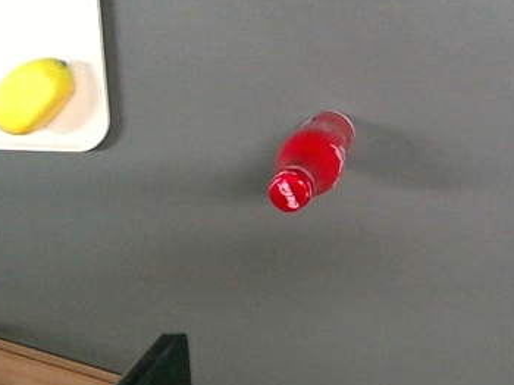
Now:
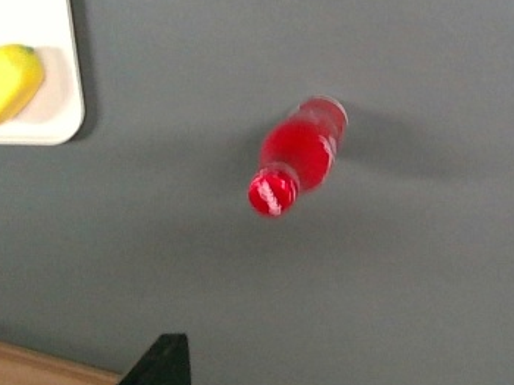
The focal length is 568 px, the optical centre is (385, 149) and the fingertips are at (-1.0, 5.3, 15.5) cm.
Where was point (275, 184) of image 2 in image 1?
[294, 183]
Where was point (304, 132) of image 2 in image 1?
[318, 139]
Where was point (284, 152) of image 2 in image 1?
[300, 155]
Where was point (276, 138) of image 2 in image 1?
[293, 144]
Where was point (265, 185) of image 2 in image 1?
[284, 185]
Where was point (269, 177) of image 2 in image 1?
[288, 177]
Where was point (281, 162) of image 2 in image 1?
[297, 165]
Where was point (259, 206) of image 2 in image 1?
[278, 203]
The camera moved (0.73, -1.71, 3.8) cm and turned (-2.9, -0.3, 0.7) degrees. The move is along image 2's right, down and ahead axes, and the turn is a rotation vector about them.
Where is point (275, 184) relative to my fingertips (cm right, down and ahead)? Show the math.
In image 1: (294, 183)
Lens distortion: small
Without the rotation = (294, 183) rotated by (2.9, 0.3, -0.7) degrees = (297, 155)
Parallax in y = 155 - 184 = -29 px
Pixels from centre = 155 - 149 = 6 px
Depth = (focal length · move down - pixels from centre · move ahead) / parallax = (568 · (-1.71) - 6 · 3.8) / (-29) = (-971.28 - 22.8) / (-29) = -994.08 / (-29) = 34.3 cm
Right of the camera = (x - centre x) · depth / focal length = (275 - 385) · 34.3 / 568 = -6.6 cm
Down from the camera = (y - centre y) · depth / focal length = (184 - 149) · 34.3 / 568 = 2.1 cm
Offset = (right, down, depth) - fingertips = (-6.6, 2.1, 34.3) - (-1.0, 5.3, 15.5) = (-5.6, -3.2, 18.8) cm
Between the fingers? no
